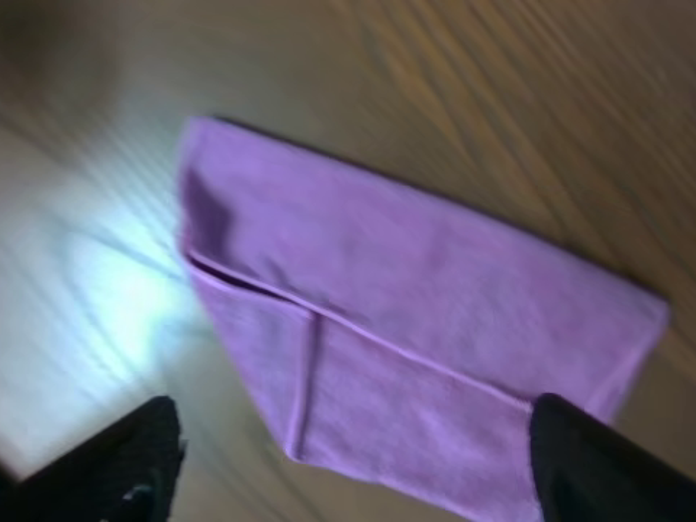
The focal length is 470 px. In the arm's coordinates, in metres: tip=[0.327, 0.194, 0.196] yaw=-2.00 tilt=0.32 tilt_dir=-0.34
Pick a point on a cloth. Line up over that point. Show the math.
Cloth: at (405, 316)
Spot straight below the gripper: (359, 278)
Error right in the image ~ 0.030 m
Error up in the image ~ -0.025 m
Image right, in the arm's axes = (cos(yaw), sin(yaw)) = (cos(-2.00), sin(-2.00)) = (-0.416, -0.909)
Image up, in the arm's axes = (-sin(yaw), cos(yaw)) = (0.909, -0.416)
Move = error right * image right + error up * image up = 0.030 * (-0.416, -0.909) + (-0.025) * (0.909, -0.416) = (-0.035, -0.017) m
Target = tip + move = (0.327, 0.194) + (-0.035, -0.017) = (0.292, 0.177) m
Distance to move = sqrt((-0.035)**2 + (-0.017)**2) = 0.039 m
Lined up already (within 0.02 m)? 0.039 >= 0.02, so no
